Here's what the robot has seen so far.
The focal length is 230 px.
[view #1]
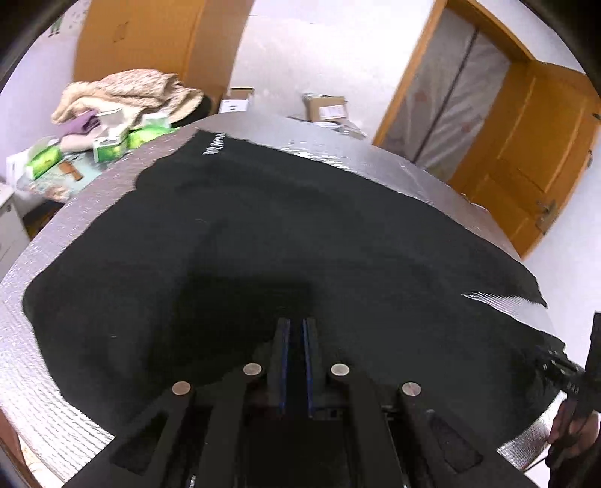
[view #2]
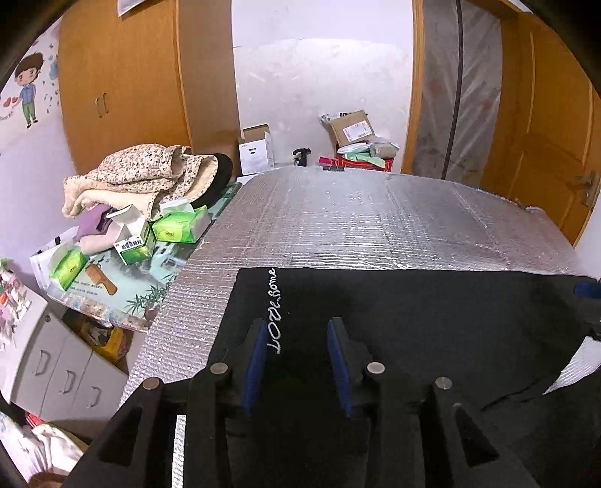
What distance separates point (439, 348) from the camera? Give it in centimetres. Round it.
17

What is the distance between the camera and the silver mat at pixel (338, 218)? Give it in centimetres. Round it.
34

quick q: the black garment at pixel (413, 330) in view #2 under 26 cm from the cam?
Yes.

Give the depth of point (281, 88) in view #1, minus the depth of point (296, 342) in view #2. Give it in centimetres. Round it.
88

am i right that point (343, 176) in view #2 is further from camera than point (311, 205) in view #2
Yes.

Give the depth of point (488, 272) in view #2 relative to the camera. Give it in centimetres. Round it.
24

